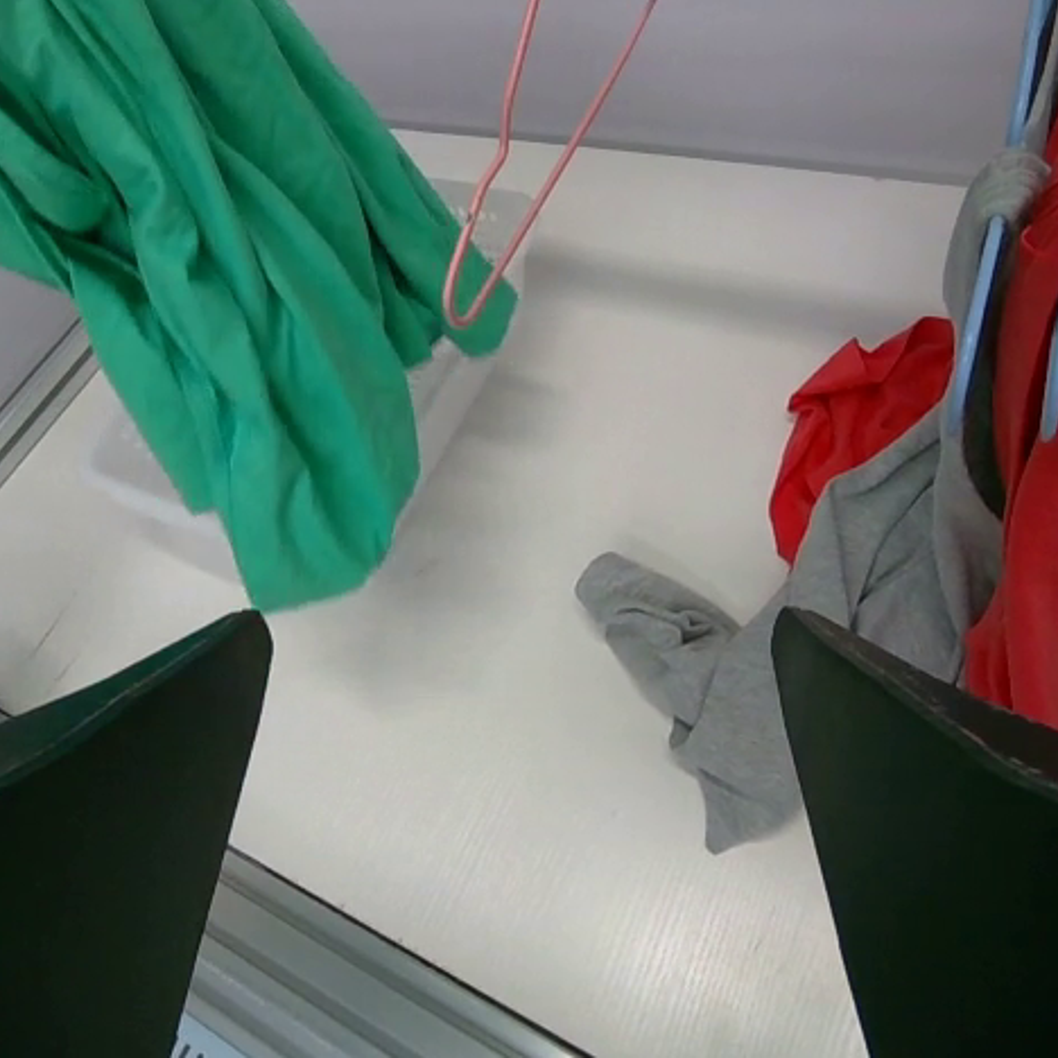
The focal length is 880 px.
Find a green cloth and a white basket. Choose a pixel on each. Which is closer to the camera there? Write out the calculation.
Green cloth: pixel (152, 148), depth ≈ 36.9 cm
White basket: pixel (123, 469), depth ≈ 68.5 cm
Comparison: 36.9 < 68.5
Closer: green cloth
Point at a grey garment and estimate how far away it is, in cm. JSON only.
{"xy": [896, 561], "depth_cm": 51.4}
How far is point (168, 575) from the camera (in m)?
0.718
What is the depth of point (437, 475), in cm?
70.3
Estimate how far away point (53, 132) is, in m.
0.375
